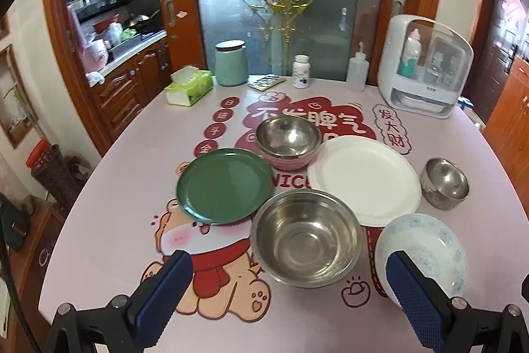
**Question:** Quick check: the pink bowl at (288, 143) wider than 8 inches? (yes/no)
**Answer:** no

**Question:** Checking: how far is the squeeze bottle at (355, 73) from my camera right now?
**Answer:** 24.8 inches

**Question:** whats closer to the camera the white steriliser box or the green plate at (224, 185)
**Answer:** the green plate

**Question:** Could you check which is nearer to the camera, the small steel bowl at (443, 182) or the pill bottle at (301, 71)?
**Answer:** the small steel bowl

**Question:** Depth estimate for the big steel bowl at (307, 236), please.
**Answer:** 14.0 inches

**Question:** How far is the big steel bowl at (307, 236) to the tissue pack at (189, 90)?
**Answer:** 20.3 inches

